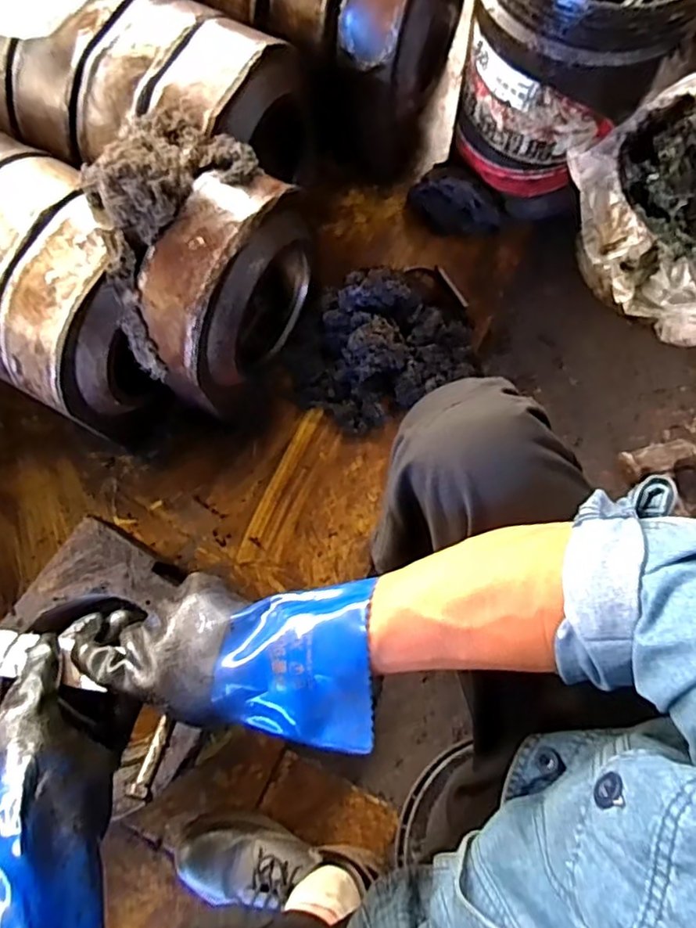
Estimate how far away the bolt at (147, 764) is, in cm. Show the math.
Endpoints: (171, 720), (133, 799)
Actual span ~ 6.0 cm
Span in pixels = sqrt((171 - 133)**2 + (799 - 720)**2) = 88 px
Focal length ~ 590 px
Distance from the camera = focal length * actual span / span in pixels = 590 * 6.0 / 88 = 40.2 cm
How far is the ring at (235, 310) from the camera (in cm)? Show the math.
Endpoints: (215, 175), (215, 416)
Actual span ~ 33.0 cm
Span in pixels = 416 - 175 = 241 px
Distance from the camera = focal length * actual span / span in pixels = 590 * 33.0 / 241 = 80.8 cm
